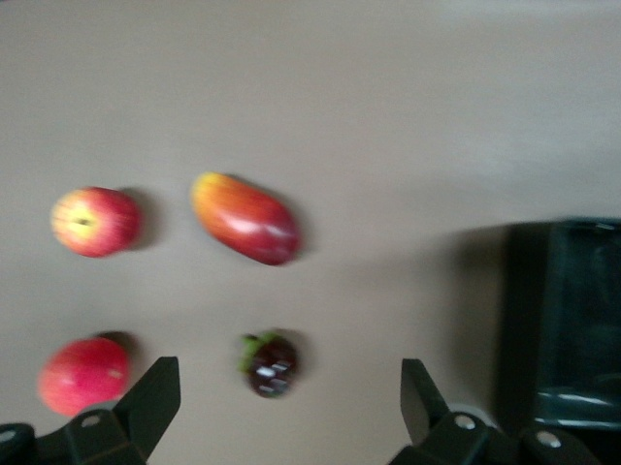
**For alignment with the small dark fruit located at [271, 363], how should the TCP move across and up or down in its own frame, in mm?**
Go 32 mm left and 80 mm down.

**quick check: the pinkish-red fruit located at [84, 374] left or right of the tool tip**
Easy: left.

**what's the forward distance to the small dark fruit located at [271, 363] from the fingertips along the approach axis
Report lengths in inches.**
Approx. 7.8 in.

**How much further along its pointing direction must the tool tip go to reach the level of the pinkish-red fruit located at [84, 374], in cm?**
Close to 19.3 cm.

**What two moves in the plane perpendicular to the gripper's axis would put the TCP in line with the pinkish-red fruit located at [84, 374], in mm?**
You'd move 214 mm left and 90 mm down.

